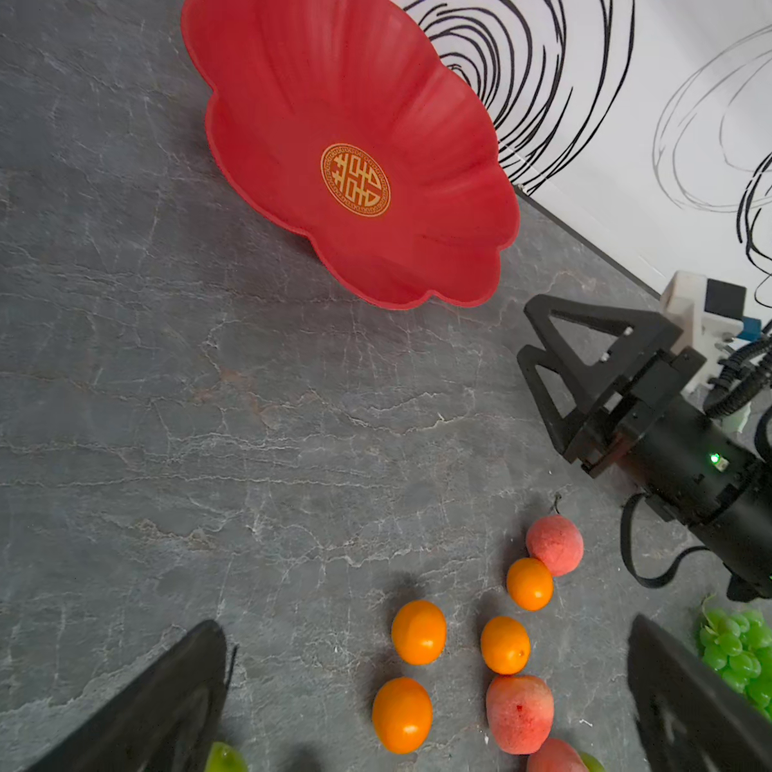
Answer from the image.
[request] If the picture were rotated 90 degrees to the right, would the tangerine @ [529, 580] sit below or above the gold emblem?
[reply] below
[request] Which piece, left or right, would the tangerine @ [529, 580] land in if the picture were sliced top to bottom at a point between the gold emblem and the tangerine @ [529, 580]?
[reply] right
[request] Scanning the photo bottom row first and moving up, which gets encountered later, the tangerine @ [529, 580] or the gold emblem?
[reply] the gold emblem
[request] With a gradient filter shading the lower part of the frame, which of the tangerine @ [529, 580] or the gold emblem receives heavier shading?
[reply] the tangerine
